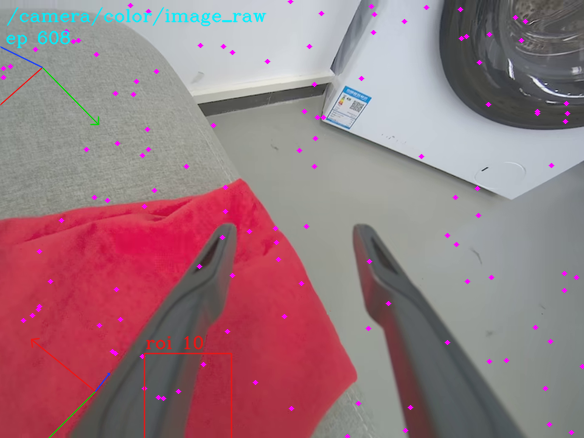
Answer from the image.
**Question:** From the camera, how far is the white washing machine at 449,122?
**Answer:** About 72.8 cm

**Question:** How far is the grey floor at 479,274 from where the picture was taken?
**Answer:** About 75.0 cm

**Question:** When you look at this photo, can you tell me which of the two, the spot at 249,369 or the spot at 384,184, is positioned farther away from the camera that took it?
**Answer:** The spot at 384,184

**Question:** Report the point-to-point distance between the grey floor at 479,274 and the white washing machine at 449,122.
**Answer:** About 39.1 cm

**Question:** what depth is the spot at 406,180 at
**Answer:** About 82.0 cm

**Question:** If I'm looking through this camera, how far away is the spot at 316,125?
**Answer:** About 80.5 cm

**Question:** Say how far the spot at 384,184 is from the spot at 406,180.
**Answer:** About 7.9 cm

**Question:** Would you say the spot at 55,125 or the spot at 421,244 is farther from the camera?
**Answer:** The spot at 421,244

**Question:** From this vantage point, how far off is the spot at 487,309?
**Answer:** About 70.7 cm

